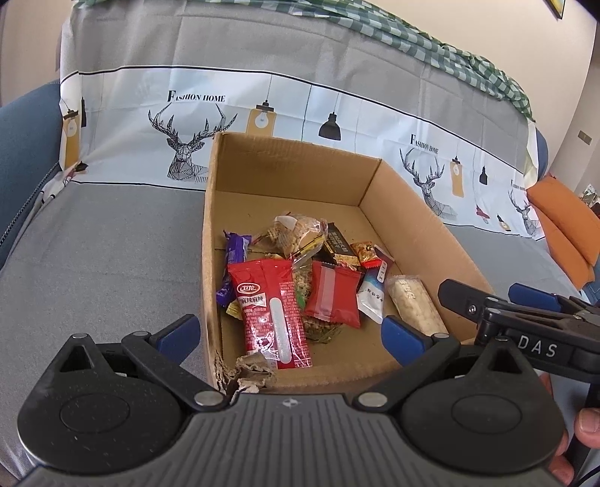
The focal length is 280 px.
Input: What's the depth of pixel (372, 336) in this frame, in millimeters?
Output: It's 297 mm away.
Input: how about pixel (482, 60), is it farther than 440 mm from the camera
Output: yes
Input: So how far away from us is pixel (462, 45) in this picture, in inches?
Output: Depth: 26 in.
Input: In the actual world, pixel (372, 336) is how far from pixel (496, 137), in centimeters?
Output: I'd say 96 cm.
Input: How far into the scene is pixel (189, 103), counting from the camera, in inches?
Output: About 19 in from the camera.
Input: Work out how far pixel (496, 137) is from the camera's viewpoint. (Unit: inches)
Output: 30 in.
